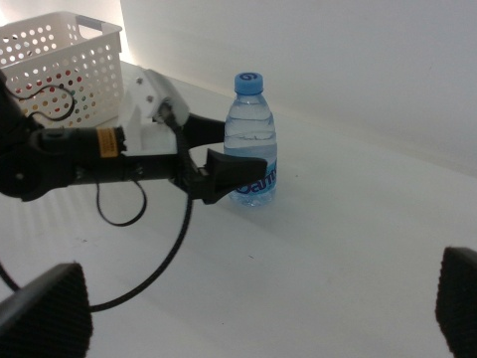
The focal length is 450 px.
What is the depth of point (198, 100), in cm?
81.4
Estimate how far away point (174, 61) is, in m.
0.981
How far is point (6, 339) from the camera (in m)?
0.087
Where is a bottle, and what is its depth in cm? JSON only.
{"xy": [250, 130], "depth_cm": 50.6}
